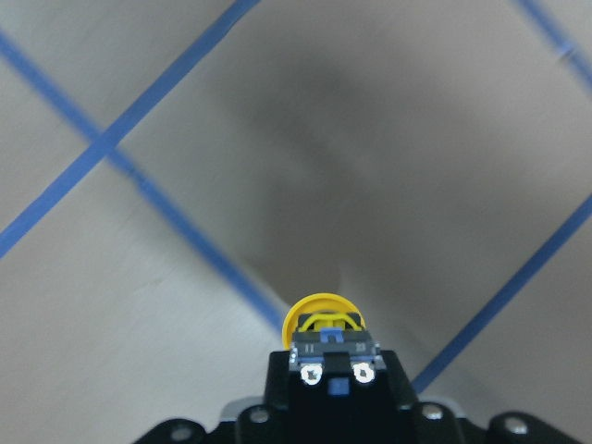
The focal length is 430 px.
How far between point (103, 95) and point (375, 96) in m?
0.17

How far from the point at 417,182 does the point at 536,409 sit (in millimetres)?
176

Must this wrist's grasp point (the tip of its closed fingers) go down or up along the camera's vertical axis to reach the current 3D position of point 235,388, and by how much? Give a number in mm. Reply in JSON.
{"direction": "down", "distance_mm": 45}

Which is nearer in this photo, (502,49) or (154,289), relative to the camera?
(154,289)

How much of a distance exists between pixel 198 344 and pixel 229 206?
87 mm

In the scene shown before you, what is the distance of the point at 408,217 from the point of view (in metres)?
0.28

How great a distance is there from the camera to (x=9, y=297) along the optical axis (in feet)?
0.81

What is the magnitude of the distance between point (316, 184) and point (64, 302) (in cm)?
16.6

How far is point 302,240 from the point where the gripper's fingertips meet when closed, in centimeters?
11.9

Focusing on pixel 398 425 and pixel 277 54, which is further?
pixel 277 54

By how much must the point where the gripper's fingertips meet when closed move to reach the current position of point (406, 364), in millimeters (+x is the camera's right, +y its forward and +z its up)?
(57, 118, -35)

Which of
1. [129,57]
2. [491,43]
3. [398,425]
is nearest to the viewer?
[398,425]

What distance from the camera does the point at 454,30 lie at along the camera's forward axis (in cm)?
28.0

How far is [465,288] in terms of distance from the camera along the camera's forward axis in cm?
28.4

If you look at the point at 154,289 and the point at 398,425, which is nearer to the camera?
the point at 398,425

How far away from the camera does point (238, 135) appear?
0.868 ft

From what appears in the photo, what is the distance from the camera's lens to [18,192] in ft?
0.81

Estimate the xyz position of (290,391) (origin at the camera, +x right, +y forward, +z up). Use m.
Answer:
(-0.003, 0.126, -0.050)

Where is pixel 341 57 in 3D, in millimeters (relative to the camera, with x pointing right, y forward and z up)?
(27, 273, 104)

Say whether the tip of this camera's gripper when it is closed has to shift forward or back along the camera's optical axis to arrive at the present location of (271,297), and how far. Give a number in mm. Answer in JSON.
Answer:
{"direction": "forward", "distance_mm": 107}

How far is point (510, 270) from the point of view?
0.937ft

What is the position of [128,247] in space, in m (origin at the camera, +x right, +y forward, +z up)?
(-0.103, 0.256, -0.016)

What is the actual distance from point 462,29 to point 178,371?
0.28 meters

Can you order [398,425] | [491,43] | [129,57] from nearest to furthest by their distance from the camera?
1. [398,425]
2. [129,57]
3. [491,43]

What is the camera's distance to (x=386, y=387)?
0.13 m

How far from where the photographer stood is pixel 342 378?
0.13 meters

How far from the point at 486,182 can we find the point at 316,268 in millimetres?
127
